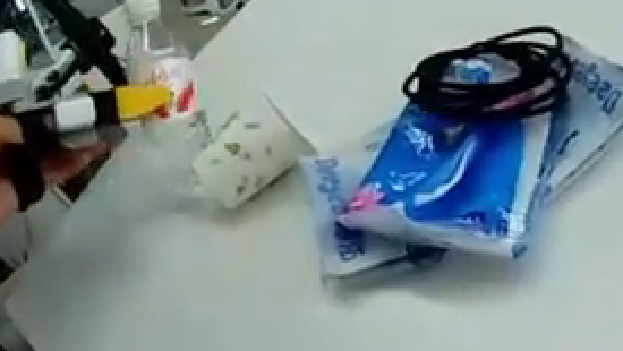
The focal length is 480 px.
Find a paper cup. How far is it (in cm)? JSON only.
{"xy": [259, 146], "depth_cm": 34.0}
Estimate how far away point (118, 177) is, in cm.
55.6
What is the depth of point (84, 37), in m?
0.681
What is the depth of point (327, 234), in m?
0.275
